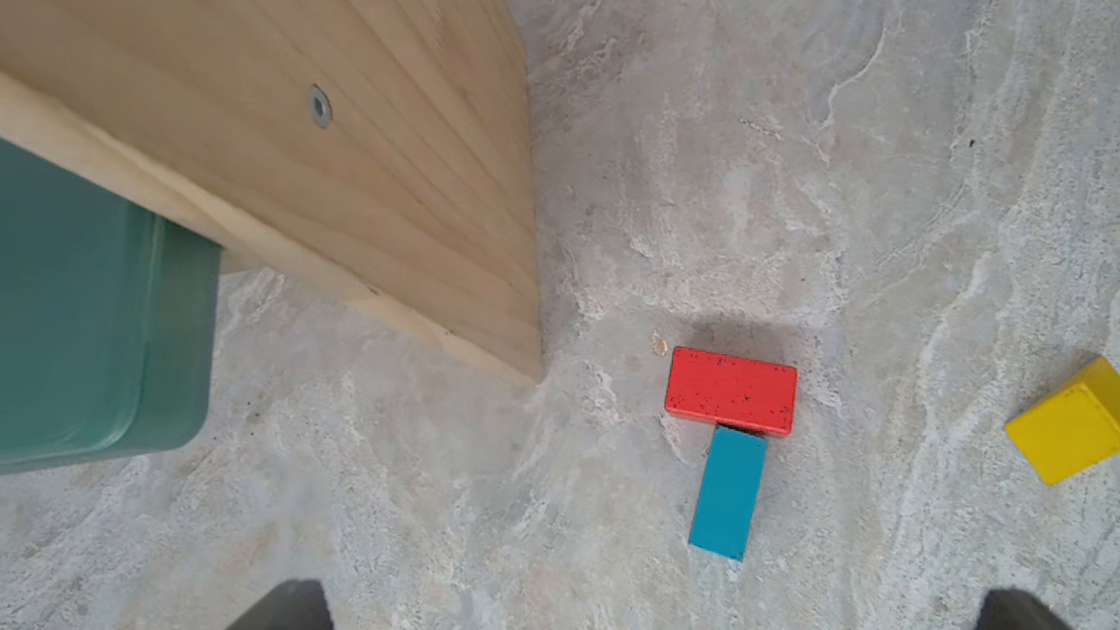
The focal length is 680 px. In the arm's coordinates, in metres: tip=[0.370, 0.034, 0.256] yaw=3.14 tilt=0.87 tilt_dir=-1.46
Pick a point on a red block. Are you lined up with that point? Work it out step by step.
Red block: at (727, 390)
Where the gripper would land if lowered vertically: (723, 552)
Error right in the image ≈ 0.004 m
Error up in the image ≈ 0.063 m
Image right, in the arm's axes = (cos(yaw), sin(yaw)) = (cos(3.14), sin(3.14)) = (-1.000, 0.002)
Image up, in the arm's axes = (-sin(yaw), cos(yaw)) = (-0.002, -1.000)
Move = error right × image right + error up × image up = 0.004 × (-1.000, 0.002) + 0.063 × (-0.002, -1.000) = (-0.004, -0.063) m
Goal = tip + move = (0.370, 0.034) + (-0.004, -0.063) = (0.366, -0.029) m
Length of the move = √((-0.004)² + (-0.063)²) = 0.063 m
Lined up (within 0.02 m)? 0.063 ≥ 0.02, so no
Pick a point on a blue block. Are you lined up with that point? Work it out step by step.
Blue block: at (727, 497)
Where the gripper would land if lowered vertically: (723, 552)
Error right in the image ≈ 0.002 m
Error up in the image ≈ 0.021 m
Image right, in the arm's axes = (cos(yaw), sin(yaw)) = (cos(3.14), sin(3.14)) = (-1.000, 0.002)
Image up, in the arm's axes = (-sin(yaw), cos(yaw)) = (-0.002, -1.000)
Move = error right × image right + error up × image up = 0.002 × (-1.000, 0.002) + 0.021 × (-0.002, -1.000) = (-0.002, -0.021) m
Goal = tip + move = (0.370, 0.034) + (-0.002, -0.021) = (0.368, 0.013) m
Length of the move = √((-0.002)² + (-0.021)²) = 0.021 m
Lined up (within 0.02 m)? 0.021 ≥ 0.02, so no
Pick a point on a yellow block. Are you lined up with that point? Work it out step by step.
Yellow block: at (1085, 425)
Where the gripper would land if lowered vertically: (723, 552)
Error right in the image ≈ 0.159 m
Error up in the image ≈ 0.048 m
Image right, in the arm's axes = (cos(yaw), sin(yaw)) = (cos(3.14), sin(3.14)) = (-1.000, 0.002)
Image up, in the arm's axes = (-sin(yaw), cos(yaw)) = (-0.002, -1.000)
Move = error right × image right + error up × image up = 0.159 × (-1.000, 0.002) + 0.048 × (-0.002, -1.000) = (-0.159, -0.048) m
Goal = tip + move = (0.370, 0.034) + (-0.159, -0.048) = (0.211, -0.014) m
Length of the move = √((-0.159)² + (-0.048)²) = 0.166 m
Lined up (within 0.02 m)? 0.166 ≥ 0.02, so no
